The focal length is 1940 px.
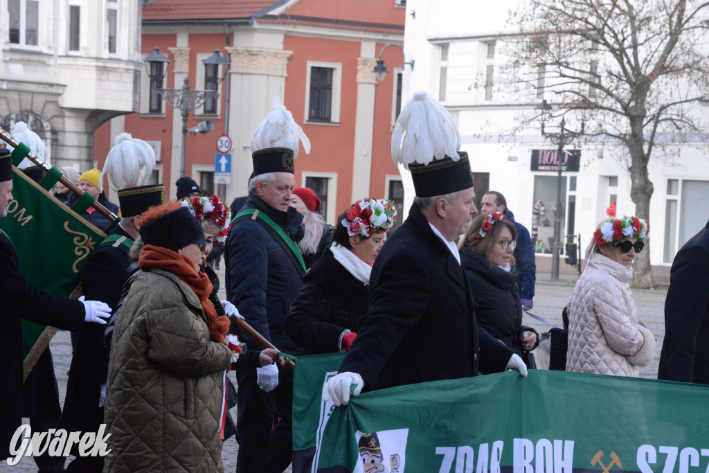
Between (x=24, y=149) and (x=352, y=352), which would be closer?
(x=352, y=352)

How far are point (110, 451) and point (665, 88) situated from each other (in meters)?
47.9

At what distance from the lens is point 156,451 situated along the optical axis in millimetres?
8296

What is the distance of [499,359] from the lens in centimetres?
890

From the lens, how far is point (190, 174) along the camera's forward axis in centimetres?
7784

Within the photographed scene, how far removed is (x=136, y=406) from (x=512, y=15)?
173ft

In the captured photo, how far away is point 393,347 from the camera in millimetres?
7632

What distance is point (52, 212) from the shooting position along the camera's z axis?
1117 centimetres

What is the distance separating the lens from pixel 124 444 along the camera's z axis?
8311mm

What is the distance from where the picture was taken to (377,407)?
797 centimetres

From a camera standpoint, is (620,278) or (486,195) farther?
(486,195)

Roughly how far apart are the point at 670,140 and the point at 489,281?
43334 millimetres

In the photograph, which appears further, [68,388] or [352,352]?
[68,388]

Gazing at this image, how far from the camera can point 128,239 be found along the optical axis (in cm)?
1083

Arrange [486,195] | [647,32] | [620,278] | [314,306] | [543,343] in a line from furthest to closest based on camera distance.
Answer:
[647,32]
[486,195]
[543,343]
[620,278]
[314,306]

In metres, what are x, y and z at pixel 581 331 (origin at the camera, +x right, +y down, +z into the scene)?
(1.43, 0.60, 12.20)

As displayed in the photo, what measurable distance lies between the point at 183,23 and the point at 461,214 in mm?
70357

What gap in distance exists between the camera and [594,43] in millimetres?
54192

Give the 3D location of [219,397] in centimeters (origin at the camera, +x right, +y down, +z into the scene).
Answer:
(-62, 74, 887)

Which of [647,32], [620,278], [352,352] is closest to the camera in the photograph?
[352,352]

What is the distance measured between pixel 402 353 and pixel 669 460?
71.1 inches

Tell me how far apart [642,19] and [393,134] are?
42.6 metres

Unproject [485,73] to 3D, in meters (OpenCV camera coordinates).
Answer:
(4.43, -5.49, 65.33)
